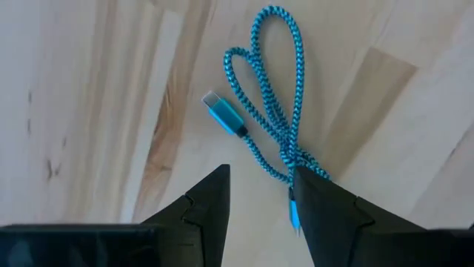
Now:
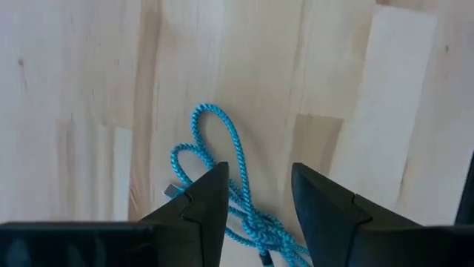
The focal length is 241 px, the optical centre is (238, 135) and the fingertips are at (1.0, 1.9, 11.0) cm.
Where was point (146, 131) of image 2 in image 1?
[200, 22]
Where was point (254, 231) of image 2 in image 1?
[293, 161]
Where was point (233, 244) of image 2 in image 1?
[265, 175]
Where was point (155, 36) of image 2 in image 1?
out of view
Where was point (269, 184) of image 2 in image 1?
[316, 121]
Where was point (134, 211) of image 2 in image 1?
[165, 115]
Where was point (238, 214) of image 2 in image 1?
[280, 141]
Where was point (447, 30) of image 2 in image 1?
out of view
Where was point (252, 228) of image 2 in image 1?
[291, 158]
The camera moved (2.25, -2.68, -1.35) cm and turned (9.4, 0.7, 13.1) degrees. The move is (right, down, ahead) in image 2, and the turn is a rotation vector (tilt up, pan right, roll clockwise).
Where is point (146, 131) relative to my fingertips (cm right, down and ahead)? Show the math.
Same point in image 1: (200, 22)
Lens distortion: small
Without the rotation = (200, 22) rotated by (-9.4, -0.7, -13.1) degrees = (180, 78)
Shift in y = 78 - 131 = -53 px
Pixels from centre = 78 - 135 = -57 px
Depth = (focal length * move down - pixels from centre * move ahead) / shift = (241 * (-2.68) - (-57) * (-1.35)) / (-53) = (-645.88 - 76.95) / (-53) = -722.83 / (-53) = 13.6 cm
Right of the camera = (x - centre x) * depth / focal length = (146 - 238) * 13.6 / 241 = -5.2 cm
Down from the camera = (y - centre y) * depth / focal length = (131 - 135) * 13.6 / 241 = -0.2 cm
From the fingertips = (right, down, depth) - fingertips = (-5.2, -0.2, 13.6) - (1.0, 1.9, 11.0) = (-6.2, -2.1, 2.6) cm
Between the fingers? no
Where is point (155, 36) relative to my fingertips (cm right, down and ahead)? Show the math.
Same point in image 1: out of view, so can't triangulate
Depth by eye: about 12.8 cm
Right of the camera = (x - centre x) * depth / focal length = (155 - 238) * 12.8 / 241 = -4.4 cm
Down from the camera = (y - centre y) * depth / focal length = (36 - 135) * 12.8 / 241 = -5.3 cm
From the fingertips = (right, down, depth) - fingertips = (-4.4, -5.3, 12.8) - (1.0, 1.9, 11.0) = (-5.4, -7.2, 1.8) cm
Between the fingers? no
